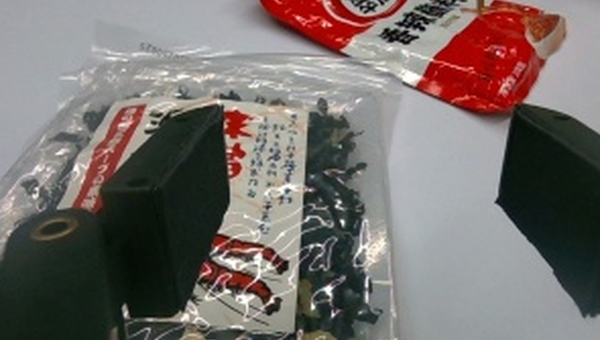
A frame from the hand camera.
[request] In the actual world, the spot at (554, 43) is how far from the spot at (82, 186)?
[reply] 12.4 inches
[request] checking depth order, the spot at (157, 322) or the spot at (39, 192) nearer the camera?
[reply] the spot at (157, 322)
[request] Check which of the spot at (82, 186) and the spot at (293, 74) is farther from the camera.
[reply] the spot at (293, 74)
